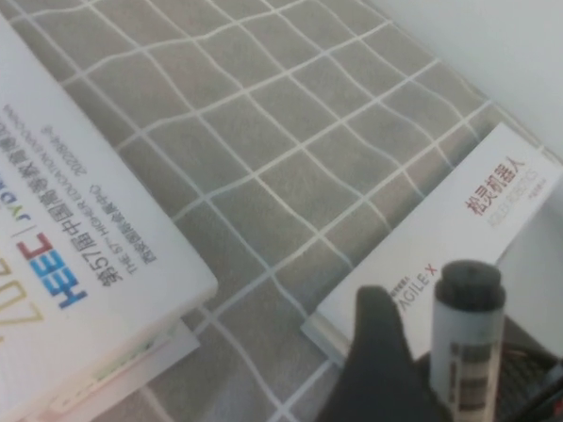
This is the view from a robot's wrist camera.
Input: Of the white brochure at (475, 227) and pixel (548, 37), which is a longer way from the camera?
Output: pixel (548, 37)
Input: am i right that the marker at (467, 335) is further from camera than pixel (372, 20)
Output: no
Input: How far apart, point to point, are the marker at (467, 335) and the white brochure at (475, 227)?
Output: 19.7 centimeters
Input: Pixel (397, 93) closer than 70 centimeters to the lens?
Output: yes
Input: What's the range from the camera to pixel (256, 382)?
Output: 22.9 centimeters
